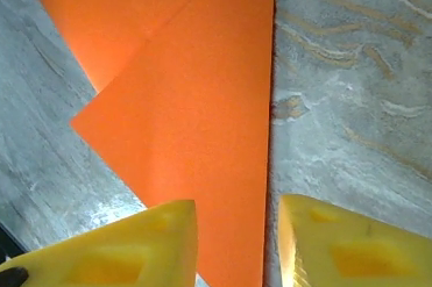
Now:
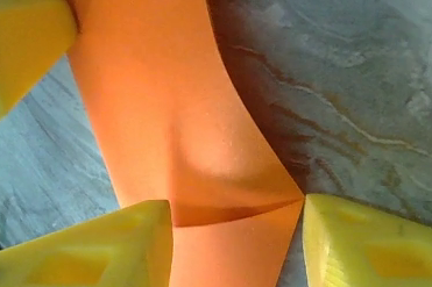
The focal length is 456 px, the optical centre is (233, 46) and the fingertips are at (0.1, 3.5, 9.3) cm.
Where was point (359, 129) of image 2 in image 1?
[415, 8]
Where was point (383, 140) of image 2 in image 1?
out of view
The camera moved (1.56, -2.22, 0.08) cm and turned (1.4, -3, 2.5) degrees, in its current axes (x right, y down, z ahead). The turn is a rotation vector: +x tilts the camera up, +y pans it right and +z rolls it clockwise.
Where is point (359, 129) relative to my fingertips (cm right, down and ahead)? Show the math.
Match in image 1: (415, 8)
Lens distortion: small
Without the rotation = (415, 8) rotated by (-1.4, 3, -2.5) degrees = (441, 10)
Parallax in y = 10 - 129 = -119 px
Pixels from centre = 10 - 46 = -36 px
Depth = (focal length * move down - pixels from centre * move ahead) / parallax = (456 * (-2.22) - (-36) * 0.08) / (-119) = (-1012.32 - (-2.88)) / (-119) = -1009.44 / (-119) = 8.5 cm
Right of the camera = (x - centre x) * depth / focal length = (359 - 233) * 8.5 / 456 = 2.3 cm
Down from the camera = (y - centre y) * depth / focal length = (129 - 46) * 8.5 / 456 = 1.5 cm
Offset = (right, down, depth) - fingertips = (2.3, 1.5, 8.5) - (0.1, 3.5, 9.3) = (2.2, -2.0, -0.8) cm
Between the fingers? no
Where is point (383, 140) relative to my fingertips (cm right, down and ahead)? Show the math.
Match in image 1: out of view, so can't triangulate
Depth by eye ~ 8.1 cm
Right of the camera = (x - centre x) * depth / focal length = (383 - 233) * 8.1 / 456 = 2.7 cm
Down from the camera = (y - centre y) * depth / focal length = (140 - 46) * 8.1 / 456 = 1.7 cm
Offset = (right, down, depth) - fingertips = (2.7, 1.7, 8.1) - (0.1, 3.5, 9.3) = (2.6, -1.8, -1.2) cm
Between the fingers? no
